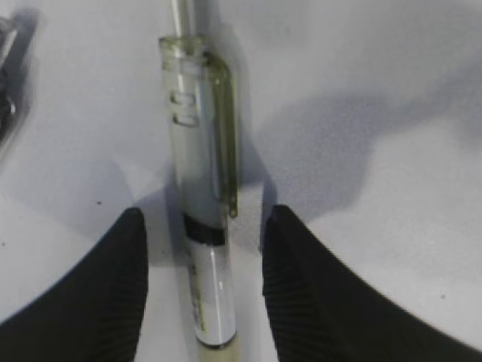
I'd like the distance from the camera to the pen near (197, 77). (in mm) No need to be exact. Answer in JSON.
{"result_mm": 98}
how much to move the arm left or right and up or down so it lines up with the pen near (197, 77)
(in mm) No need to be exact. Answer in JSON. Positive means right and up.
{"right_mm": -1, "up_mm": 42}
